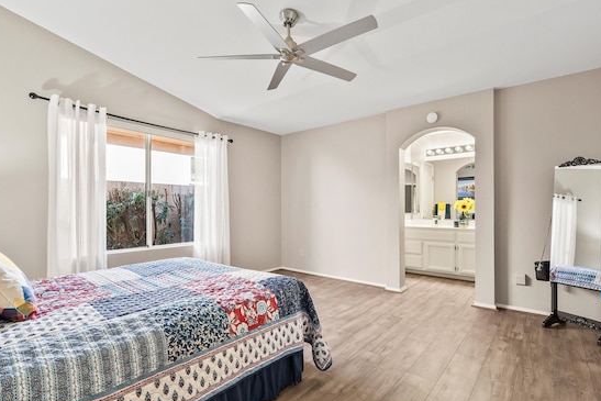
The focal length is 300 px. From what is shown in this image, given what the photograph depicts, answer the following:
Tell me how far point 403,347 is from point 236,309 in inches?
62.0

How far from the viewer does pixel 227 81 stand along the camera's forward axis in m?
3.47

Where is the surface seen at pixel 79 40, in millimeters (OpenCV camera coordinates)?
(-2231, -1618, 3086)

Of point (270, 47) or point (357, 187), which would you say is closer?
point (270, 47)

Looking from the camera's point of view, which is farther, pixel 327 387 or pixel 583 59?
pixel 583 59

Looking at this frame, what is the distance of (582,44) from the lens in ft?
8.15

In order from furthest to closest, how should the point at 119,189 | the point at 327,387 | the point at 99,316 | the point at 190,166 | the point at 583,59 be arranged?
1. the point at 190,166
2. the point at 119,189
3. the point at 583,59
4. the point at 327,387
5. the point at 99,316

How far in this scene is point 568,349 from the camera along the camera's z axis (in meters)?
2.36

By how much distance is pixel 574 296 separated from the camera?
115 inches

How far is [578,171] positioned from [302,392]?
126 inches

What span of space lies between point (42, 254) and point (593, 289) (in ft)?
17.2

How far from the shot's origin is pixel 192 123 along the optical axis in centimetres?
427

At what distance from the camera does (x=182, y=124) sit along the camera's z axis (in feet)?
13.7

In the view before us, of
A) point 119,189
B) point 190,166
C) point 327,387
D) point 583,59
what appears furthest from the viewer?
point 190,166

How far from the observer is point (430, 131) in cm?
385

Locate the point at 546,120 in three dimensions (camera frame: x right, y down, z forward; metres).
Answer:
(2.60, -0.85, 3.13)

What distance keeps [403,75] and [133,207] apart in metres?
3.53

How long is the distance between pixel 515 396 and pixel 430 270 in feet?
10.3

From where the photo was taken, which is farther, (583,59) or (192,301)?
(583,59)

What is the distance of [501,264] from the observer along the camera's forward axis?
3368mm

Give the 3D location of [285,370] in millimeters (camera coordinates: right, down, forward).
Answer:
(-102, 1126, 1943)

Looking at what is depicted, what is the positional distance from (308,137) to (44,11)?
352 centimetres

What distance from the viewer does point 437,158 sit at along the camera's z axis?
553 centimetres
